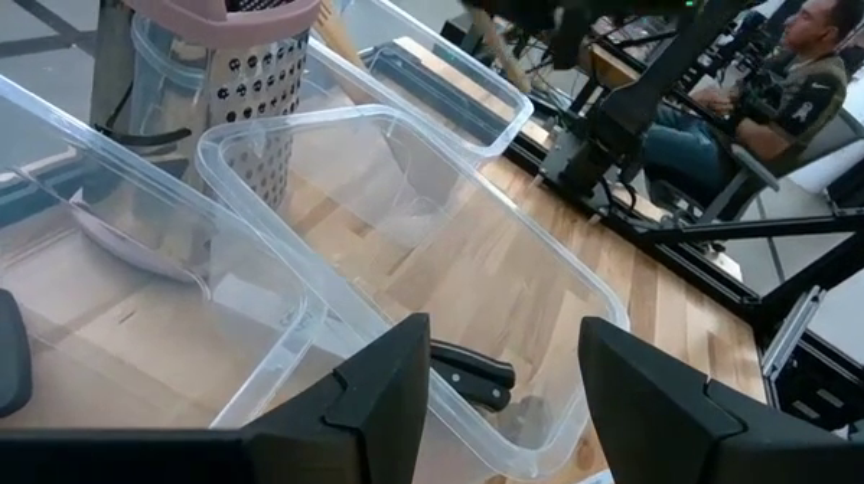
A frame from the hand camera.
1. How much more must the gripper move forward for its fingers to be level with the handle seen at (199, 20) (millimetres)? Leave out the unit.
168
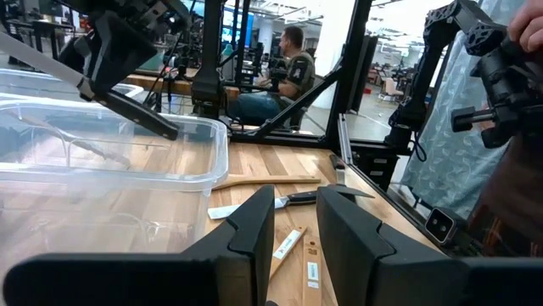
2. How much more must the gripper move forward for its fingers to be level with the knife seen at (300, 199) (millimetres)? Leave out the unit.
347
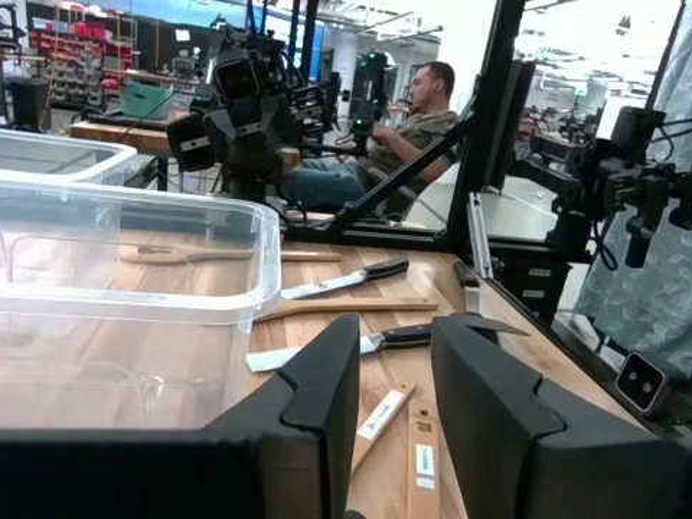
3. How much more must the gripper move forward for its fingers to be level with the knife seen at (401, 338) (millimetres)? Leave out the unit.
356
